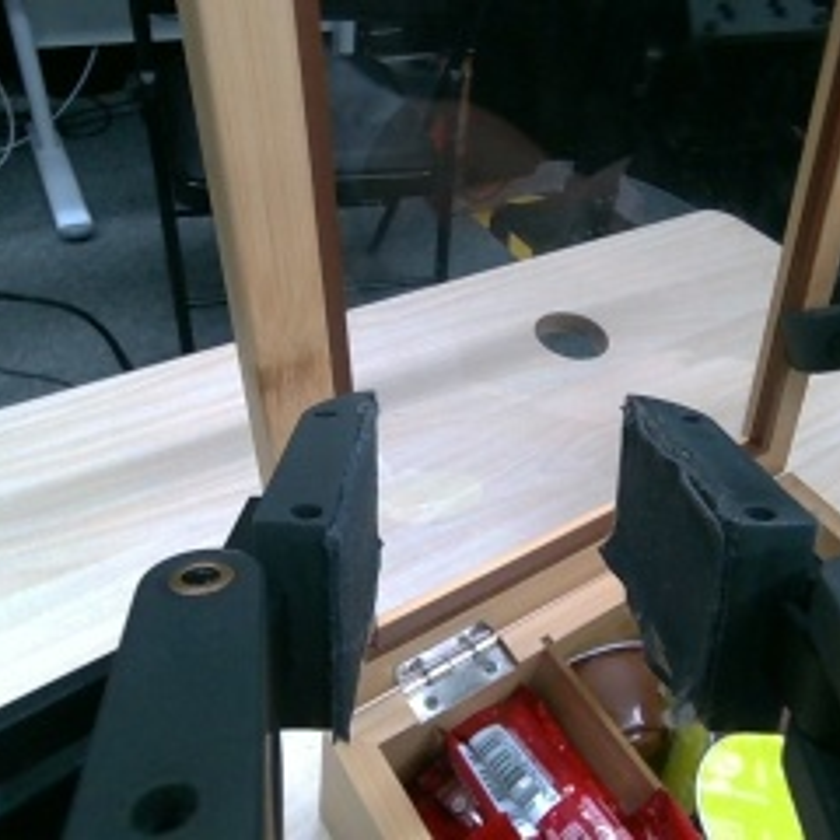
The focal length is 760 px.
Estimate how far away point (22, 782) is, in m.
0.062
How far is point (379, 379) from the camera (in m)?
0.204
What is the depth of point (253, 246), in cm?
16.5
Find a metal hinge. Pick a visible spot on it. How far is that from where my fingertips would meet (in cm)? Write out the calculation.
Where the fingertips would meet: pixel (501, 470), depth ≈ 11.4 cm
Metal hinge: pixel (467, 663), depth ≈ 24.9 cm
Forward = object depth - fingertip depth = 24.9 - 11.4 = 13.5 cm
Right of the fingertips ≈ 0.0 cm
Down from the fingertips ≈ 7.2 cm
Straight-line distance = √(forward² + right² + down²) = √(13.5² + 0.0² + 7.2²) = 15.3 cm
